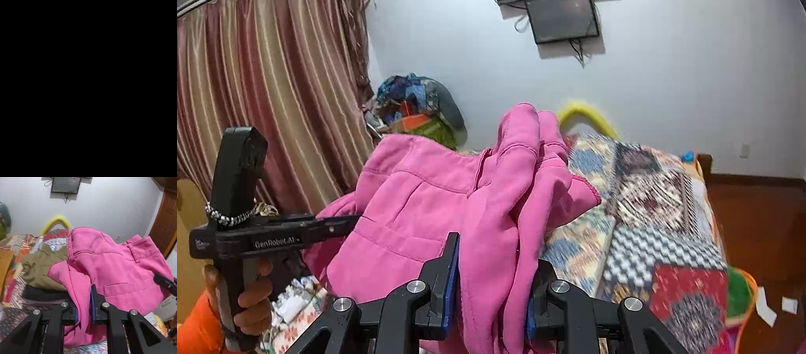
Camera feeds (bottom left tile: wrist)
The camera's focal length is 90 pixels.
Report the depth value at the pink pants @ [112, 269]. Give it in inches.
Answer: The depth is 4.9 in.
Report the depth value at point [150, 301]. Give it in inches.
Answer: The depth is 4.7 in.
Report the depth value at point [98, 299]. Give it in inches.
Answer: The depth is 3.5 in.
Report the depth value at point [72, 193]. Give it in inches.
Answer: The depth is 39.6 in.
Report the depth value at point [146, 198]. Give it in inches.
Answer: The depth is 50.0 in.
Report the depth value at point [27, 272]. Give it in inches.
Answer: The depth is 11.3 in.
